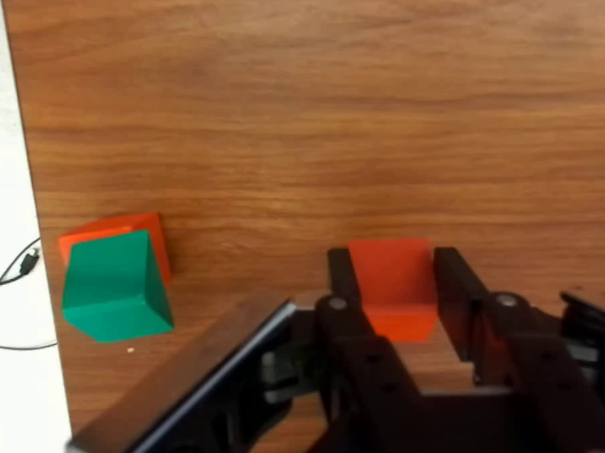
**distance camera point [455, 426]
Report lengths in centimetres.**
8.4cm

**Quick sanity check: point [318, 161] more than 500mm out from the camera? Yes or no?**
no

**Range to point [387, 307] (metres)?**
0.158m

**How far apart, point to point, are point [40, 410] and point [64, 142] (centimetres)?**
101.4cm

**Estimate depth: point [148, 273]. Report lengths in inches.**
6.6in

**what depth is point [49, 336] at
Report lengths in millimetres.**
976mm

